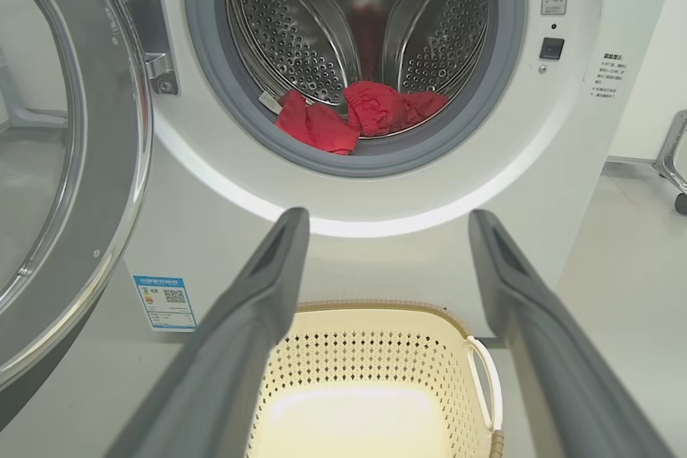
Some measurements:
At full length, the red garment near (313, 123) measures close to 94 mm.
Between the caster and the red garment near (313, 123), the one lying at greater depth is the caster.
